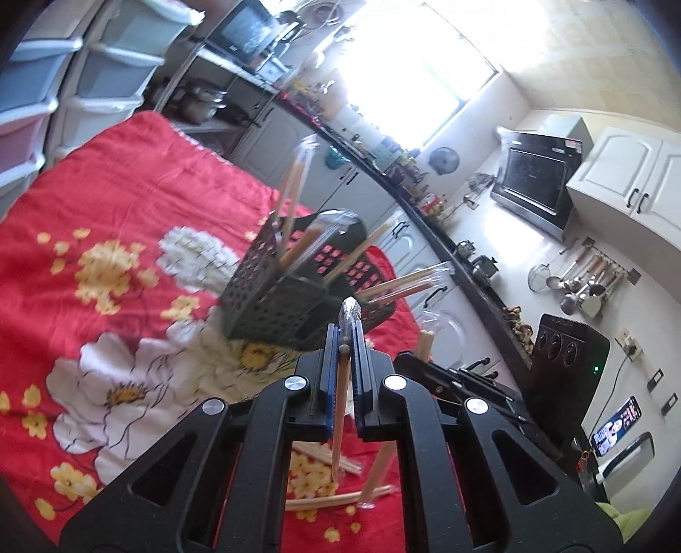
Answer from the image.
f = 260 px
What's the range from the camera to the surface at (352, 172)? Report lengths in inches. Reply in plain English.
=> About 74.2 inches from the camera.
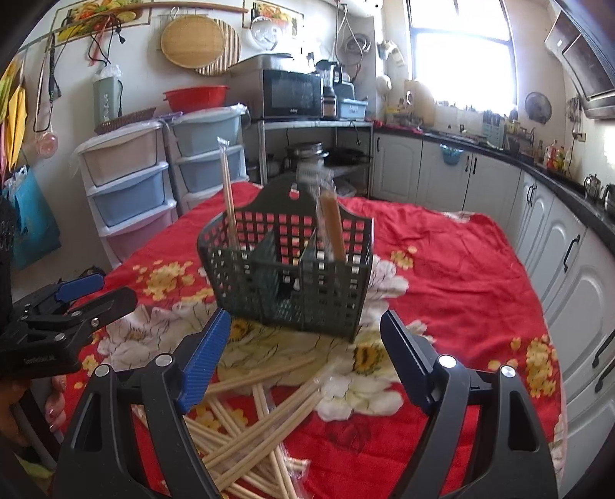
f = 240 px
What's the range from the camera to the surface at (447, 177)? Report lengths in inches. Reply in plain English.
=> About 59.5 inches from the camera.
